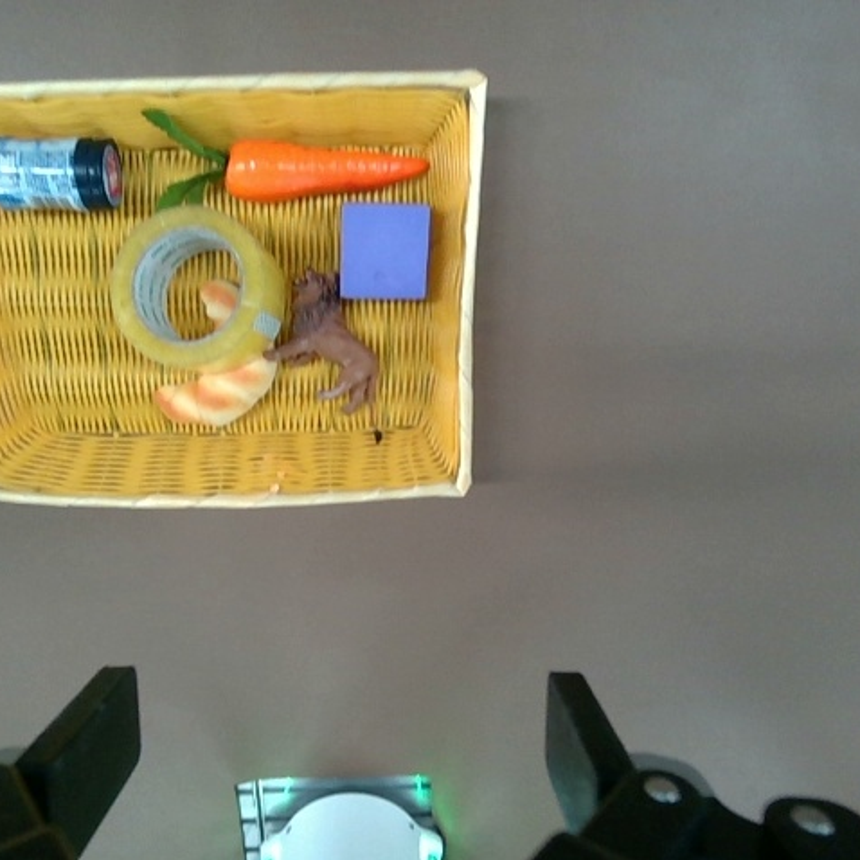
Edge to edge, the tape spans 12 cm.
The true width of the purple block is 6 cm.
The estimated depth of the yellow basket from the camera is 57 cm.
The photo places the tape at a depth of 49 cm.
